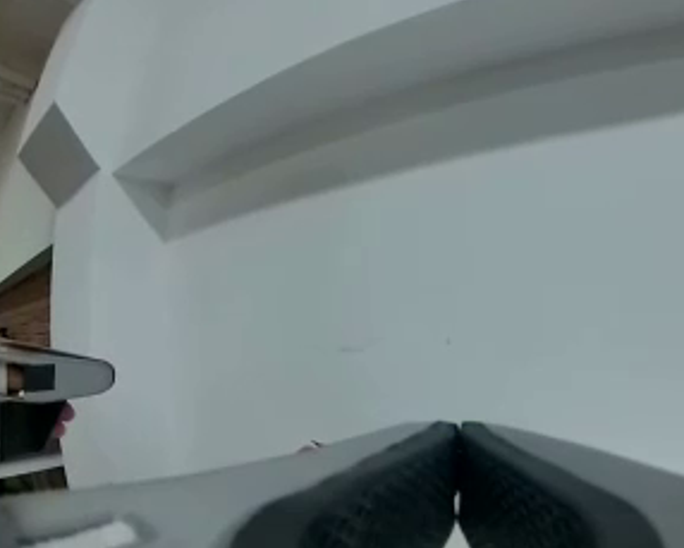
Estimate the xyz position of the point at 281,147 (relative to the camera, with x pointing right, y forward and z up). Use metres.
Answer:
(-0.137, 0.766, 0.264)

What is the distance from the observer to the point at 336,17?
50.2 cm

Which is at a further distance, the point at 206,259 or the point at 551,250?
the point at 206,259

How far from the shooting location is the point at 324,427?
25.83 inches

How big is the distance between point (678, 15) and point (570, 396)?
61.1cm

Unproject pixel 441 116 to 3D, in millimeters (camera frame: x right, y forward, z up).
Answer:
(156, 558, 267)

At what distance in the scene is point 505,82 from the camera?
0.495 m

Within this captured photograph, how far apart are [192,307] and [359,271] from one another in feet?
1.596

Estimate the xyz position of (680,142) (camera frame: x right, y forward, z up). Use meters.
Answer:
(0.460, 0.336, 0.185)

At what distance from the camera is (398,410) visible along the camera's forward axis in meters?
0.572

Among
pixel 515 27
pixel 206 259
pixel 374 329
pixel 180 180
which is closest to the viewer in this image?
pixel 515 27

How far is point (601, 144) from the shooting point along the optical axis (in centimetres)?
40.6

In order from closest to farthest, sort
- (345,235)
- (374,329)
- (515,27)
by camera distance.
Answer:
(515,27), (374,329), (345,235)

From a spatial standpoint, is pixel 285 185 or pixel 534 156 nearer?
pixel 534 156

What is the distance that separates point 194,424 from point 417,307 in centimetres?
66.3

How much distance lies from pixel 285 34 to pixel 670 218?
67.6 centimetres

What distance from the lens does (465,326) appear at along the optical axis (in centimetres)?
51.5

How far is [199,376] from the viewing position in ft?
2.874

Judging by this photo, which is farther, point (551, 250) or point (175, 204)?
point (175, 204)

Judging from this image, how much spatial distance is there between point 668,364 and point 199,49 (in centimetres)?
103.7

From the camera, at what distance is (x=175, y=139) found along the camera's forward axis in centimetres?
76.3

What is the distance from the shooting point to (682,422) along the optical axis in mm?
325

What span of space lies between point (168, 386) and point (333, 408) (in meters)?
0.545
